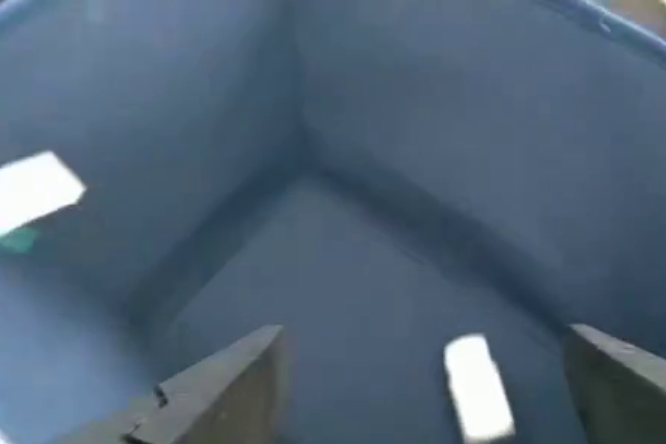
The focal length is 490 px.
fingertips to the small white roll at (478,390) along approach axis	24.0 centimetres.
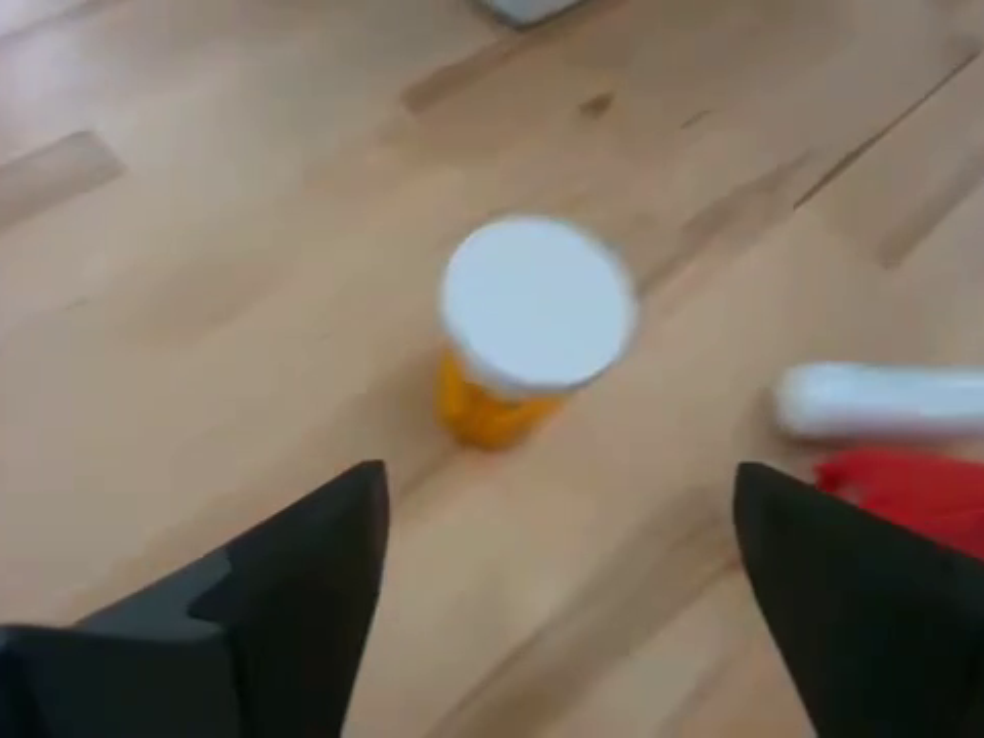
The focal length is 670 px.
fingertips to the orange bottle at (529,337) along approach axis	4.8 centimetres.
